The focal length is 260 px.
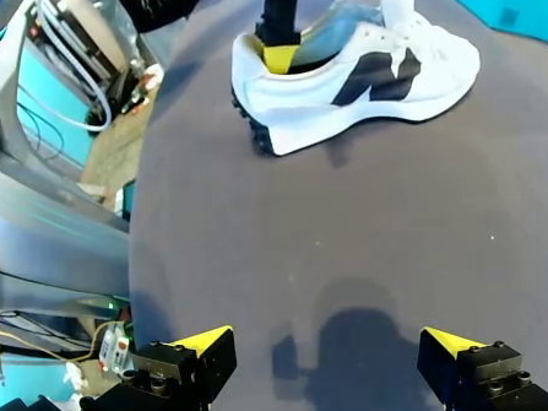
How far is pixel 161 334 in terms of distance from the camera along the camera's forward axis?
0.24 meters

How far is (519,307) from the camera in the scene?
13.9 cm

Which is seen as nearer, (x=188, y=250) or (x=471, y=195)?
(x=471, y=195)

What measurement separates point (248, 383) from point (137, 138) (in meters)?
1.93

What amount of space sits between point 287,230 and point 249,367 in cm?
13.4

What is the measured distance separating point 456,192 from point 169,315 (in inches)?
12.60

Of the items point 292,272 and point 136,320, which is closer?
point 292,272

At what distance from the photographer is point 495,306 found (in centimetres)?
15.0

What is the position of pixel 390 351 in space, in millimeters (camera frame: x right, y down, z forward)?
(92, 119, 170)

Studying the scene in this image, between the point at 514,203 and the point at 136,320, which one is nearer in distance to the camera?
the point at 514,203

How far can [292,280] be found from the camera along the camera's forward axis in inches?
8.64

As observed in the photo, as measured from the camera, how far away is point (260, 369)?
7.78 inches

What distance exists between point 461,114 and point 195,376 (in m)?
0.33

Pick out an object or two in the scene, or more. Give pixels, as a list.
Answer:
- white shoe [351, 81]

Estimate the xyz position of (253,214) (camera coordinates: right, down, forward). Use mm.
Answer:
(-21, 8, 256)

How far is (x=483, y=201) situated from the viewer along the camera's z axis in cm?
18.7

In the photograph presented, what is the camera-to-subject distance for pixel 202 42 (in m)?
0.46

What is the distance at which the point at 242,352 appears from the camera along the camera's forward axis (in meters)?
0.21
